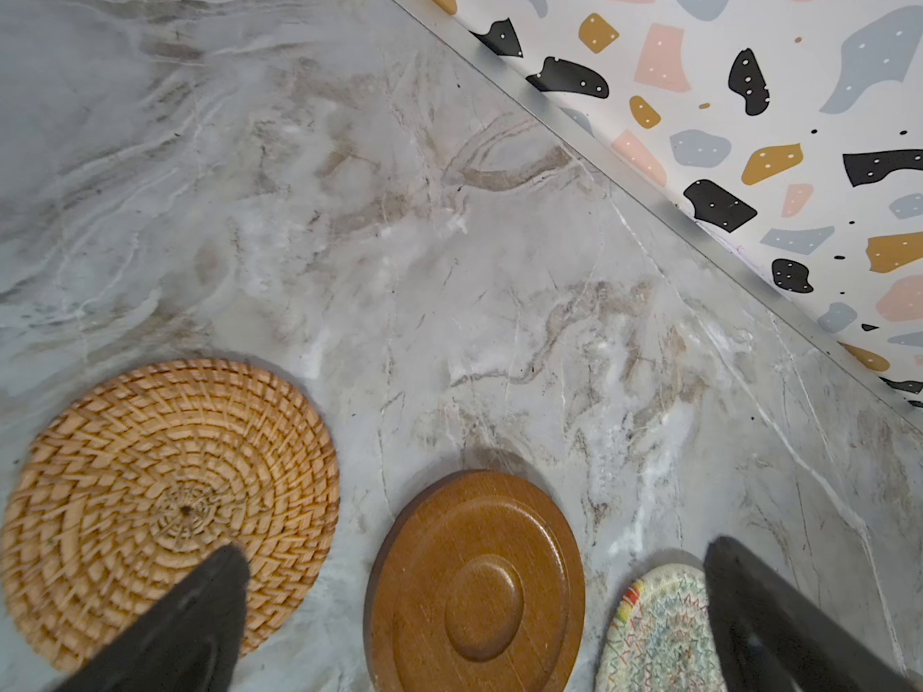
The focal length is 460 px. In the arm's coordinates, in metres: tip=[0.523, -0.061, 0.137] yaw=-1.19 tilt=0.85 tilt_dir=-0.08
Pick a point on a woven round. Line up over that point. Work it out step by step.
Woven round: pixel (184, 462)
Going straight down, the gripper lands at: (340, 513)
Error right in the image ≈ -0.059 m
Error up in the image ≈ 0.020 m
Image right, in the arm's axes = (cos(yaw), sin(yaw)) = (cos(-1.19), sin(-1.19)) = (0.372, -0.928)
Image up, in the arm's axes = (-sin(yaw), cos(yaw)) = (0.928, 0.372)
Move = error right × image right + error up × image up = -0.059 × (0.372, -0.928) + 0.020 × (0.928, 0.372) = (-0.003, 0.062) m
Target = tip + move = (0.523, -0.061) + (-0.003, 0.062) = (0.520, 0.001) m
Distance to move = √((-0.003)² + 0.062²) = 0.062 m
Lined up before moving (within 0.02 m)? 0.062 ≥ 0.02, so no
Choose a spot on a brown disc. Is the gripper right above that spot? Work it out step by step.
Brown disc: pixel (474, 598)
Going straight down, the gripper lands at: (340, 513)
Error right in the image ≈ 0.063 m
Error up in the image ≈ -0.038 m
Image right, in the arm's axes = (cos(yaw), sin(yaw)) = (cos(-1.19), sin(-1.19)) = (0.372, -0.928)
Image up, in the arm's axes = (-sin(yaw), cos(yaw)) = (0.928, 0.372)
Move = error right × image right + error up × image up = 0.063 × (0.372, -0.928) + (-0.038) × (0.928, 0.372) = (-0.012, -0.073) m
Target = tip + move = (0.523, -0.061) + (-0.012, -0.073) = (0.511, -0.134) m
Distance to move = √((-0.012)² + (-0.073)²) = 0.074 m
Lined up (within 0.02 m)? 0.074 ≥ 0.02, so no
